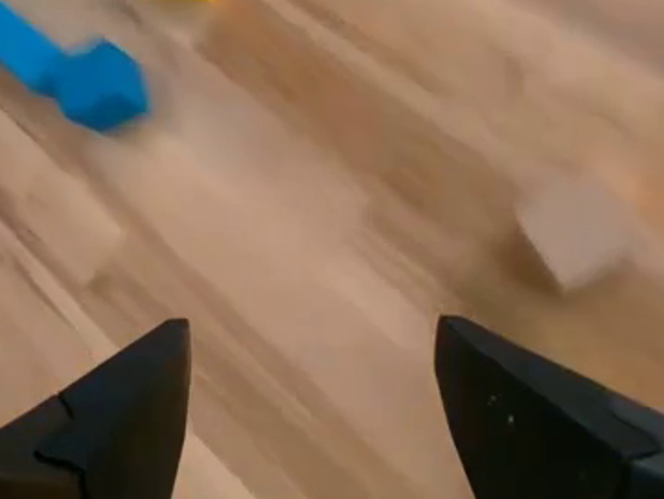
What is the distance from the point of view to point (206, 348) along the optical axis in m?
0.261

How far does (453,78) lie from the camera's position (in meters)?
0.247

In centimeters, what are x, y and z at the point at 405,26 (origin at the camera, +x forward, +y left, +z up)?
(25.5, -3.0, 9.4)

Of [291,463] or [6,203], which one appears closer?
[291,463]

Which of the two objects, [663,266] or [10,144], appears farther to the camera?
[10,144]

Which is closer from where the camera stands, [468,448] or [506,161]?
[468,448]

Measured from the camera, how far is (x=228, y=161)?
10.61 inches

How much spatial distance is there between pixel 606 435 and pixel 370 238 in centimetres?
18.3

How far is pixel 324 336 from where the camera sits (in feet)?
0.814

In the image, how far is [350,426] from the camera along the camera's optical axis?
0.791 feet

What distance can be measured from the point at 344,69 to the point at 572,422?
214 millimetres

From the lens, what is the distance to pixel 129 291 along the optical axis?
27.5 centimetres

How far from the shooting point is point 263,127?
26.7 cm

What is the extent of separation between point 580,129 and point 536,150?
0.055ft

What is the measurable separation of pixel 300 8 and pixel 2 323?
0.711ft

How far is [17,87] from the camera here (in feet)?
1.016

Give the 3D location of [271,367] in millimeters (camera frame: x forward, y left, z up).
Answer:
(252, 26, -50)
